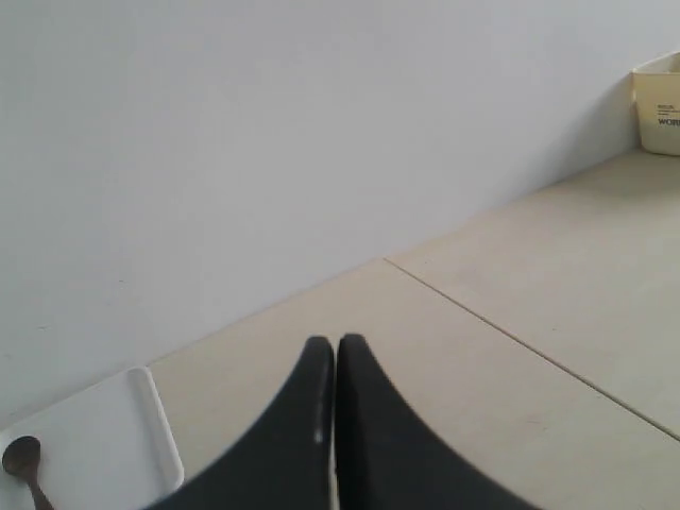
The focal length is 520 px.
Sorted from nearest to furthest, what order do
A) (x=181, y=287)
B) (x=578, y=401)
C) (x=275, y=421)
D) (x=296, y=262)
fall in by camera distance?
(x=275, y=421) → (x=578, y=401) → (x=181, y=287) → (x=296, y=262)

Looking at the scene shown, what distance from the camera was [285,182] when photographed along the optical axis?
2.321 ft

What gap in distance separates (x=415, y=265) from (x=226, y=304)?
281 mm

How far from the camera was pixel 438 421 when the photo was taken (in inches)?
19.22

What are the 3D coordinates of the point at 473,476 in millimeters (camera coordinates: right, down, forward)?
(17, 31, 67)

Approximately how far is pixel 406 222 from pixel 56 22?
0.522m

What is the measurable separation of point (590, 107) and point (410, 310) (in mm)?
518

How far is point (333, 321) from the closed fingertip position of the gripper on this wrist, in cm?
58.0

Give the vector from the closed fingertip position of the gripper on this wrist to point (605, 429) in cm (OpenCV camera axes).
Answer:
(22.0, 13.0, 31.5)

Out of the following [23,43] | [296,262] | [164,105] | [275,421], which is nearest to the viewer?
[275,421]

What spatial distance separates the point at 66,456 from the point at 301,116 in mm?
481

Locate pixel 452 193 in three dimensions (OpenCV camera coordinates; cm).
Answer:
(18.3, -6.3, 83.8)

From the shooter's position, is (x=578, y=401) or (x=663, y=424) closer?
(x=663, y=424)

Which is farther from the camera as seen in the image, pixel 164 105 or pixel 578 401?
pixel 164 105

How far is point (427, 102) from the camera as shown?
76.2 cm

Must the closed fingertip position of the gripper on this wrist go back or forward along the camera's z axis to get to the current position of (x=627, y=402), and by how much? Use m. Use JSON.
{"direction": "forward", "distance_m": 0.335}

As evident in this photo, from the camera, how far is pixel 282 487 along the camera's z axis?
0.063 m

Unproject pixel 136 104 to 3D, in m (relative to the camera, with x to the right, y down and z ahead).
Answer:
(-0.229, -0.146, 0.600)

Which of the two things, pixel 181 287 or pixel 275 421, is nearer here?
pixel 275 421

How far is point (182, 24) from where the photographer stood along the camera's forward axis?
0.593 meters

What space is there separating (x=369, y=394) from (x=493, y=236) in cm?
75.3

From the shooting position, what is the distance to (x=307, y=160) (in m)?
0.711

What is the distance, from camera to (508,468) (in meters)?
0.424

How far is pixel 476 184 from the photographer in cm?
85.3

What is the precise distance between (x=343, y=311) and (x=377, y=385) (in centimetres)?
62.2

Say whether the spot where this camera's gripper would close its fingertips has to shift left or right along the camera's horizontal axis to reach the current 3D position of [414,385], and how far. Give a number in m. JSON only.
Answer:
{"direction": "right", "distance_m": 0.080}

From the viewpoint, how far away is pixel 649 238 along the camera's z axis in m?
0.687
